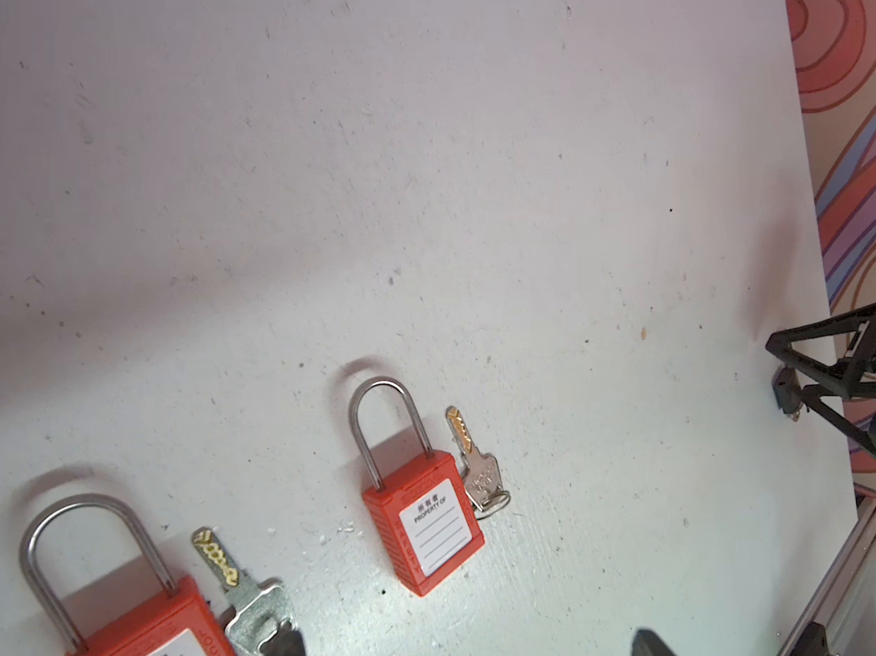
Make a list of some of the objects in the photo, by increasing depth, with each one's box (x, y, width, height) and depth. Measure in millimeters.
1. red padlock: [349, 377, 135, 219], 200 mm
2. metal key: [445, 406, 65, 113], 243 mm

